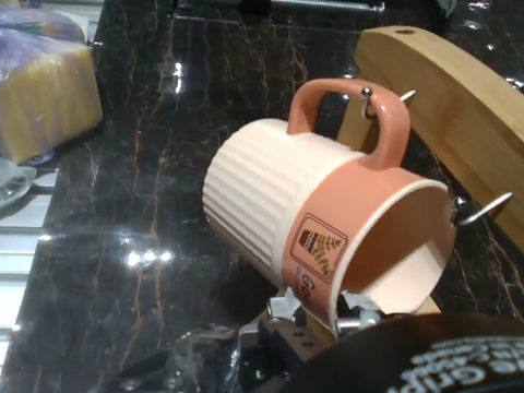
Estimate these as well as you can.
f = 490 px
* **true width of the salmon-pink cup @ (334, 219) (cm):** 11.3
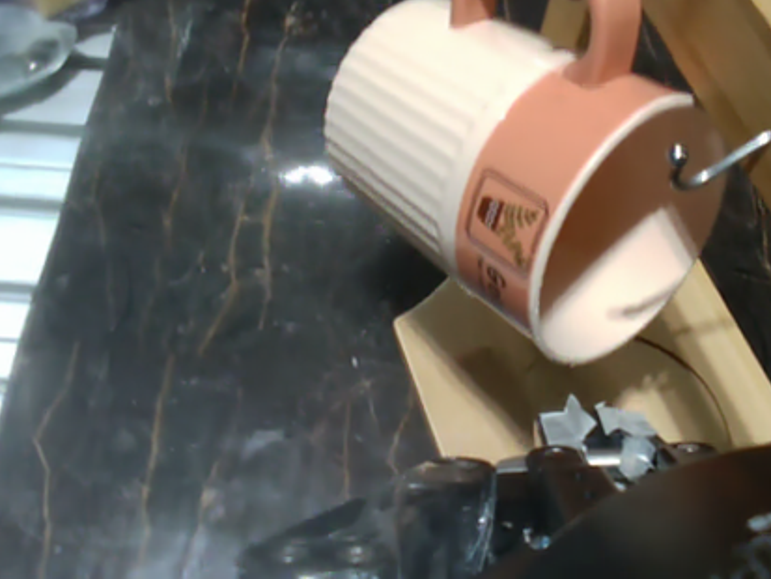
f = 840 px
* **true width of the cup @ (501, 137) (cm):** 8.8
